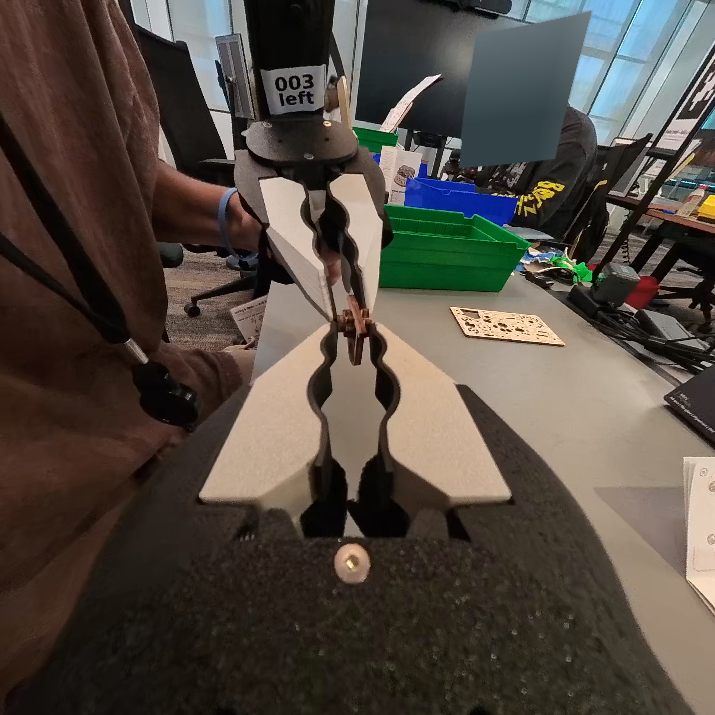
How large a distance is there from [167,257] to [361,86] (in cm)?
365.6

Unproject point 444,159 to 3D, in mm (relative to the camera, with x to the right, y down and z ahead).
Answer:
(1166, -2672, 4042)

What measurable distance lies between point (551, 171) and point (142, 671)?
4.737 feet

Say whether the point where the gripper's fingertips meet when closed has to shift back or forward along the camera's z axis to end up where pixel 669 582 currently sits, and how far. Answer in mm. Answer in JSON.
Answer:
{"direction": "forward", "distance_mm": 67}

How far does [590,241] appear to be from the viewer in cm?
137.0

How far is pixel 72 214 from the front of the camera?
0.652ft

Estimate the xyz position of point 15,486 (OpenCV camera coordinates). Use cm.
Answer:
(-17.3, 6.6, 15.2)

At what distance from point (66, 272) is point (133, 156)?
5.59 inches

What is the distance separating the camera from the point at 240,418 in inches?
3.27

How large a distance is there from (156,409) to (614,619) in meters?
0.196

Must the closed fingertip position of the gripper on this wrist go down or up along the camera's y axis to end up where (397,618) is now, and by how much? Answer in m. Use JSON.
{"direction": "down", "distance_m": 0.053}

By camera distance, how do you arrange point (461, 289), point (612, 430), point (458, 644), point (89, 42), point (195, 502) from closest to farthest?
1. point (458, 644)
2. point (195, 502)
3. point (89, 42)
4. point (612, 430)
5. point (461, 289)

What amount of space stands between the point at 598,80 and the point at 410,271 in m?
6.612

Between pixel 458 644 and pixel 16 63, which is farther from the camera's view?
pixel 16 63

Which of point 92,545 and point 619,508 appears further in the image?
point 619,508

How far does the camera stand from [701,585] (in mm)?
218

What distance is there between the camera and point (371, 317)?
468mm

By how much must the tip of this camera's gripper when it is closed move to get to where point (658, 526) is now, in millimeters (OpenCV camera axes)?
(255, 158, 101)

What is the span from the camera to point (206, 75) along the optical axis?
3.812m

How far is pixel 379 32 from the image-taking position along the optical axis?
9.221 feet

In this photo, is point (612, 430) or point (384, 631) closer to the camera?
point (384, 631)

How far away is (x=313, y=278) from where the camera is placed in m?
0.155

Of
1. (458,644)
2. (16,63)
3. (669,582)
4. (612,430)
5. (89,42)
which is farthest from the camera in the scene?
(612,430)

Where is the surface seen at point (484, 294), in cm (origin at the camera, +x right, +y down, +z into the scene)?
(25.4, -12.7, 59.9)

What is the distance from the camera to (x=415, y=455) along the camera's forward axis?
72 millimetres

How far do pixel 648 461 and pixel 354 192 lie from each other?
387 mm

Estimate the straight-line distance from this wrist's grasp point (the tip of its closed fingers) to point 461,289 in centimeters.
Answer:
50.2
